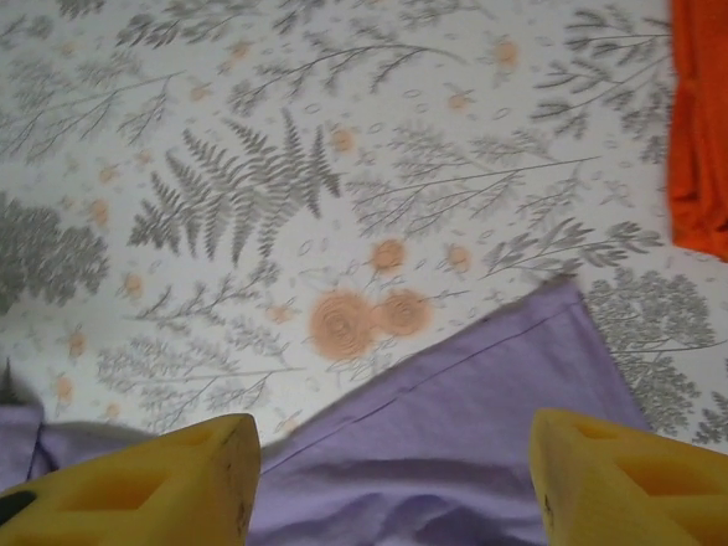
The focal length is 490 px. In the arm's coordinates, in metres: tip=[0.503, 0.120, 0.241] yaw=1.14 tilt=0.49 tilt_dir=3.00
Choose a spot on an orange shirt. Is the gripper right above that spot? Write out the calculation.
Orange shirt: pixel (724, 98)
Where the gripper would land: (440, 314)
Gap right in the picture ≈ 0.162 m
Gap up in the picture ≈ 0.123 m
Picture right, in the arm's axes = (cos(yaw), sin(yaw)) = (cos(1.14), sin(1.14)) = (0.418, 0.909)
Picture up, in the arm's axes = (-sin(yaw), cos(yaw)) = (-0.909, 0.418)
Move = gap right × picture right + gap up × picture up = 0.162 × (0.418, 0.909) + 0.123 × (-0.909, 0.418) = (-0.044, 0.199) m
Goal = tip + move = (0.503, 0.120) + (-0.044, 0.199) = (0.459, 0.319) m
Distance to move = √((-0.044)² + 0.199²) = 0.204 m
Lined up (within 0.02 m)? 0.204 ≥ 0.02, so no
